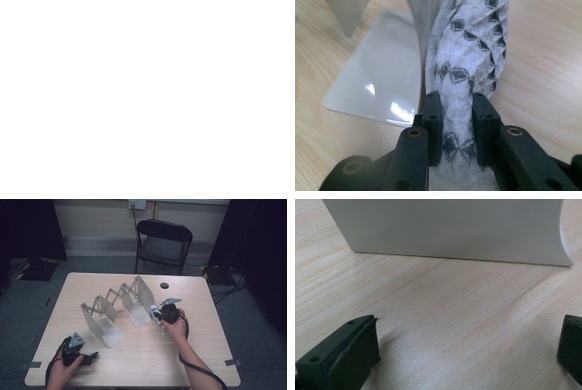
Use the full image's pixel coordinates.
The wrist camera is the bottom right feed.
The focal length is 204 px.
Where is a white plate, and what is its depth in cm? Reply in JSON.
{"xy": [450, 227], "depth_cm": 11.5}
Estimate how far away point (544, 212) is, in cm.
10.0
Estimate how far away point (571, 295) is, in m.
0.120
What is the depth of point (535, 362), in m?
0.102
